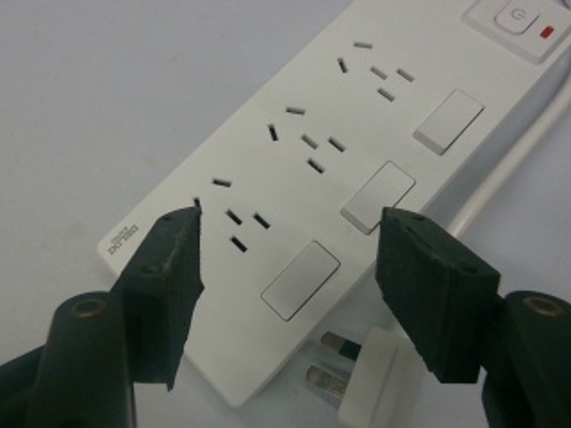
Input: Depth check: is the red indicator at (546,32) in front of the white plug at (363,378) from the camera's point of view? Return JSON.
Output: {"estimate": false}
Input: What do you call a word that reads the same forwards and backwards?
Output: A palindrome
Input: Estimate, in the real 3D scene, the distance from the red indicator at (546,32) to pixel (100,106). Measure in mm. Return JSON.
Output: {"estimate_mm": 209}
Input: Determine whether pixel (486,129) is located at a distance greater than 90 mm from the camera. Return JSON.
Output: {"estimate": true}
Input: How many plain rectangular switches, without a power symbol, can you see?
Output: Three switches
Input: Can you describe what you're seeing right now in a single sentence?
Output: A white power strip with its cord and plug lies on a pale surface, with the dark jaws of my gripper in front of it.
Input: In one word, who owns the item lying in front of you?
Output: Unknown
